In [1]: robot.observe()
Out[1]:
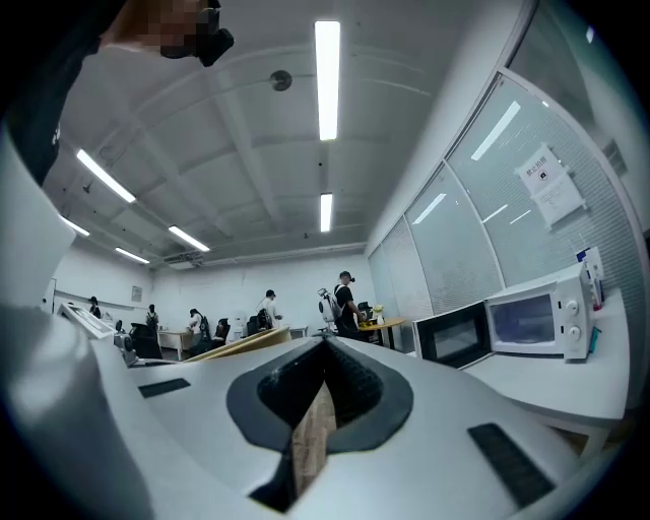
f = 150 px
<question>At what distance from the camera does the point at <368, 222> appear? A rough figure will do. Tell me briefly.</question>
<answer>3.7 m, roughly.</answer>
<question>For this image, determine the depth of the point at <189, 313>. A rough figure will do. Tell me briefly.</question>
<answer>Roughly 3.5 m from the viewpoint.</answer>
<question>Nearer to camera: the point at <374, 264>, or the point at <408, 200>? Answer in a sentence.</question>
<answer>The nearer one is the point at <408, 200>.</answer>
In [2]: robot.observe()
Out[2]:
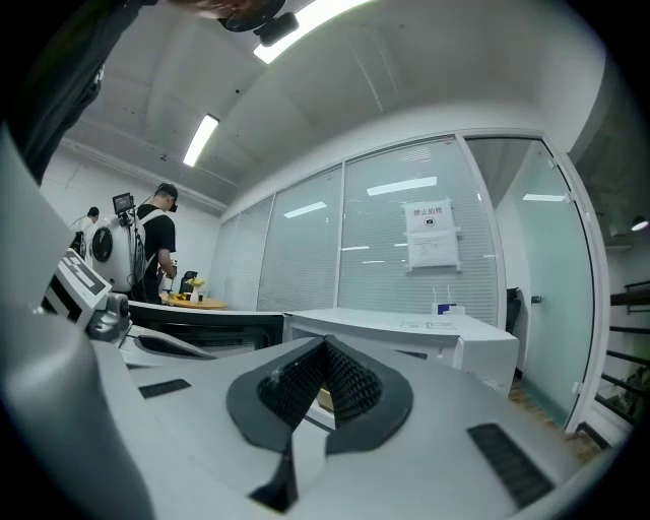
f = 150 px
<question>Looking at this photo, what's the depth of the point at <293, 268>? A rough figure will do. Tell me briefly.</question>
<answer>1.4 m.</answer>
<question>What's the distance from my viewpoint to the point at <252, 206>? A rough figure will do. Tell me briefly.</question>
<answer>Roughly 2.2 m from the viewpoint.</answer>
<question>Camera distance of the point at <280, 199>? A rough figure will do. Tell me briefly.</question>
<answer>Approximately 1.8 m.</answer>
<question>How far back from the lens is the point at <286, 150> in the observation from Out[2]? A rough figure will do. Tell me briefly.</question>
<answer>Approximately 2.1 m.</answer>
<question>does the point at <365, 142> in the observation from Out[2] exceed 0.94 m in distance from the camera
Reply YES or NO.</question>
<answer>YES</answer>
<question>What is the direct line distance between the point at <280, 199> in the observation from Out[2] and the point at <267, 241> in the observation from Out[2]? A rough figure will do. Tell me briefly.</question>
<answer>About 0.6 m.</answer>
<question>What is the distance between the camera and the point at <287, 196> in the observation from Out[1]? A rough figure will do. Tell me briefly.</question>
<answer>About 3.3 m from the camera.</answer>
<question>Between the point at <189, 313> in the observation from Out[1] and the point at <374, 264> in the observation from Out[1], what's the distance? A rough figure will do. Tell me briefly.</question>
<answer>Roughly 5.4 m.</answer>
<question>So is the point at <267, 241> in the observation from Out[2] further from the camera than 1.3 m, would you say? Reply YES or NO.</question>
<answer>YES</answer>
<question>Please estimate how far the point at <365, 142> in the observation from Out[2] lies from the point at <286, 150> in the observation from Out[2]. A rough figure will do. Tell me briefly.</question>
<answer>Roughly 1.4 m in a straight line.</answer>
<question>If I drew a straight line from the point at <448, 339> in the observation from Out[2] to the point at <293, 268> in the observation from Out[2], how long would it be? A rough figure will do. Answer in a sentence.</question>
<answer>My estimate is 1.4 m.</answer>
